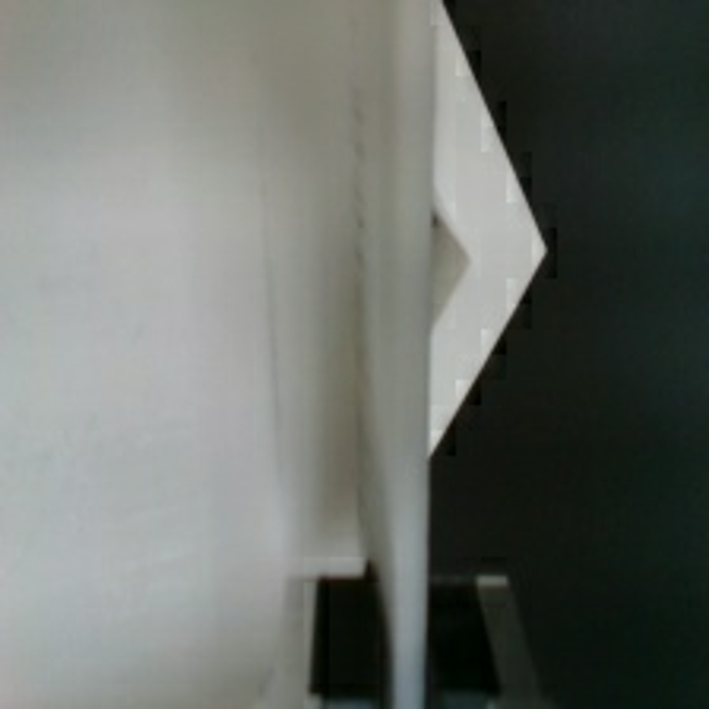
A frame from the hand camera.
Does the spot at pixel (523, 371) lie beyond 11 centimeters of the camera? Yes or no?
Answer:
Yes.
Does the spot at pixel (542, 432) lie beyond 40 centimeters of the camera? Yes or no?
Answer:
No.
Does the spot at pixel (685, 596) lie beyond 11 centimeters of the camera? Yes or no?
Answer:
Yes.
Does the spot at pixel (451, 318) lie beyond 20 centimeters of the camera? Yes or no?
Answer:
No.
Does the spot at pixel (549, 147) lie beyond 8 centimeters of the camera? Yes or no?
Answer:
Yes.
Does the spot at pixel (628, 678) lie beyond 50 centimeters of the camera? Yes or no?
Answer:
No.
